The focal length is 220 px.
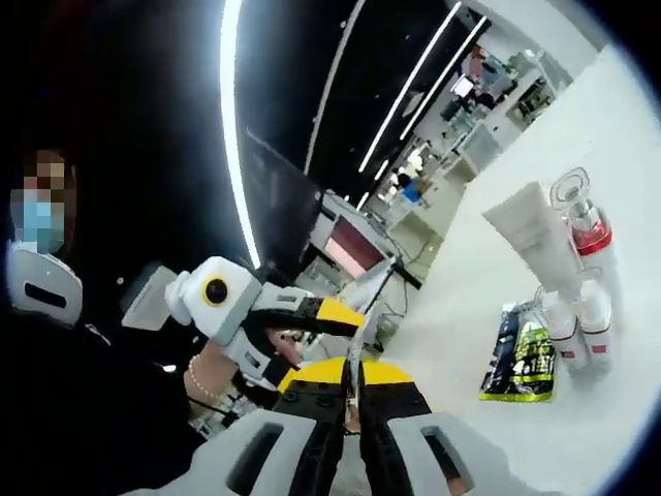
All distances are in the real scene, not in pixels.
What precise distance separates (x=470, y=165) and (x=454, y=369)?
174.1cm

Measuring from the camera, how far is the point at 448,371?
0.304 m

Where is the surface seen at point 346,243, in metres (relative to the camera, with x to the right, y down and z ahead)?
(0.011, -0.056, 0.851)

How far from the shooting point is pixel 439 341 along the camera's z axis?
0.398 metres

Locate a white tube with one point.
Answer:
(532,233)

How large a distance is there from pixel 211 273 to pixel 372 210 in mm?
5481

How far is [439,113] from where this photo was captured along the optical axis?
162.73 inches

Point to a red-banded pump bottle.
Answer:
(584, 219)

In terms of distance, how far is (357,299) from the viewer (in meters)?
0.807

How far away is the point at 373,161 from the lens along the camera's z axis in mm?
5140

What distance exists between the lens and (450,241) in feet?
2.468

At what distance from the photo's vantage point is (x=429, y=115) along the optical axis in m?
4.315

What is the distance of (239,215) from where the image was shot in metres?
2.852

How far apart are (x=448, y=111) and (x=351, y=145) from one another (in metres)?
2.574

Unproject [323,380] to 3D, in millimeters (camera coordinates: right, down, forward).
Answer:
(-8, 50, 79)

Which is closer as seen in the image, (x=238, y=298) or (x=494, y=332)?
(x=238, y=298)

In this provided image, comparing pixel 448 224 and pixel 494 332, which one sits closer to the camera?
pixel 494 332

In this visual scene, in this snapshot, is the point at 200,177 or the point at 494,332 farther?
the point at 200,177

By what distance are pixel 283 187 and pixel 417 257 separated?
10.769ft
